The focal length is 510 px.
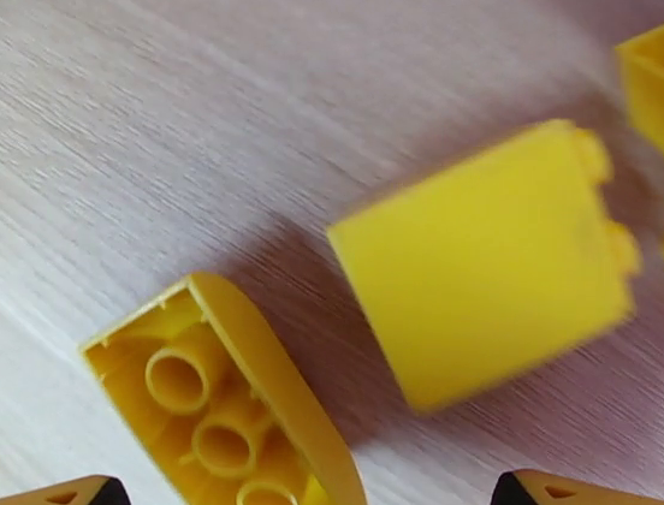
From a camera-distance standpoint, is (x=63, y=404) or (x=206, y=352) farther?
(x=63, y=404)

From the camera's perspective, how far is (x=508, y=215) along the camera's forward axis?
0.219 ft

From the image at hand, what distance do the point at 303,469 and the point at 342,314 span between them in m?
0.033

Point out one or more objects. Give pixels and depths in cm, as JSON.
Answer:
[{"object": "upturned yellow brick", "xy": [227, 423], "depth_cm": 9.0}, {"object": "table", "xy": [106, 95], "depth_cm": 10.2}]

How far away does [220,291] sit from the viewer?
0.091m

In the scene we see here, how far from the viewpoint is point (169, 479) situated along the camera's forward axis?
0.093 meters

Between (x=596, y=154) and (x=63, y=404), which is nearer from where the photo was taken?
(x=596, y=154)

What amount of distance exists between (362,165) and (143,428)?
0.068 metres

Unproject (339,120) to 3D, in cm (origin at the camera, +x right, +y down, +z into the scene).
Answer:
(0.2, -2.6, 9.7)

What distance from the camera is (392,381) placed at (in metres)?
0.107

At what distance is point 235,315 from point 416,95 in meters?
0.054

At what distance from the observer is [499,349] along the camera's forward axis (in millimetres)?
70

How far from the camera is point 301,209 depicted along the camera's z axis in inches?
4.00

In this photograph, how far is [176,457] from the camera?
0.095m

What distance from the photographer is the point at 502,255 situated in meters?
0.068

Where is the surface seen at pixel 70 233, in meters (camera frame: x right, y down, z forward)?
(-0.062, -0.005, 0.110)

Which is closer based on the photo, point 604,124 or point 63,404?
point 604,124

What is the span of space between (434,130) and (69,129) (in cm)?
8.2
